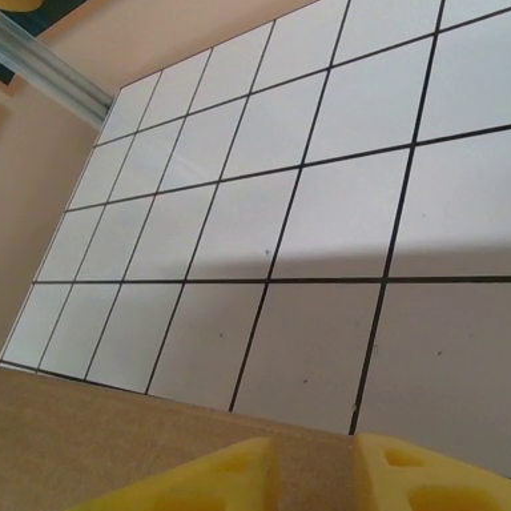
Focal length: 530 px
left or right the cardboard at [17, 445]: left
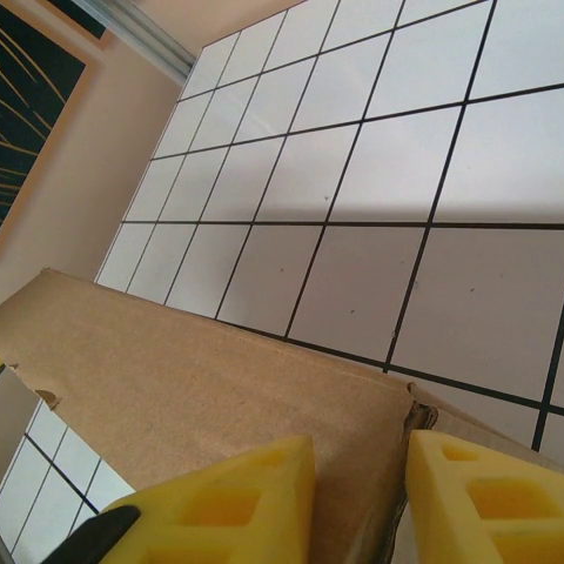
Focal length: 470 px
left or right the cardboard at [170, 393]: left
